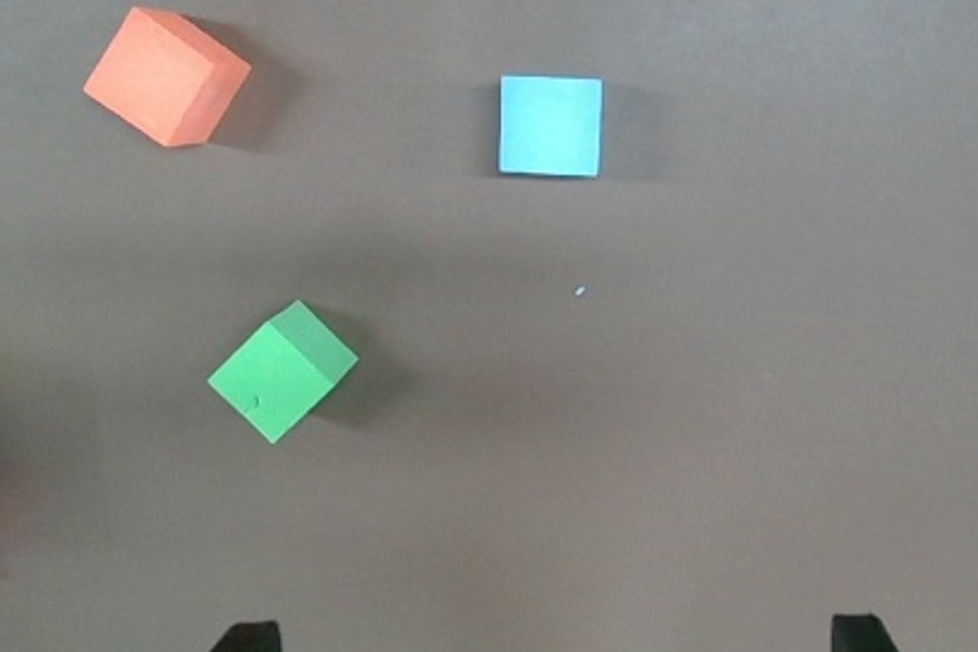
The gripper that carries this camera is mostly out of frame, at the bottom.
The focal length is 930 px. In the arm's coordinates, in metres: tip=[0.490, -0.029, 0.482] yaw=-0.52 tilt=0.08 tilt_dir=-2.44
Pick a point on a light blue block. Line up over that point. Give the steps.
Light blue block: pixel (552, 113)
Spot straight below the gripper: (616, 248)
Error right in the image ≈ -0.037 m
Error up in the image ≈ 0.092 m
Image right, in the arm's axes = (cos(yaw), sin(yaw)) = (cos(-0.52), sin(-0.52)) = (0.868, -0.497)
Image up, in the arm's axes = (-sin(yaw), cos(yaw)) = (0.497, 0.868)
Move = error right * image right + error up * image up = -0.037 * (0.868, -0.497) + 0.092 * (0.497, 0.868) = (0.014, 0.098) m
New position = tip + move = (0.490, -0.029) + (0.014, 0.098) = (0.504, 0.069) m
Length of the move = sqrt(0.014^2 + 0.098^2) = 0.099 m
Lined up before moving (within 0.02 m)? 0.099 >= 0.02, so no
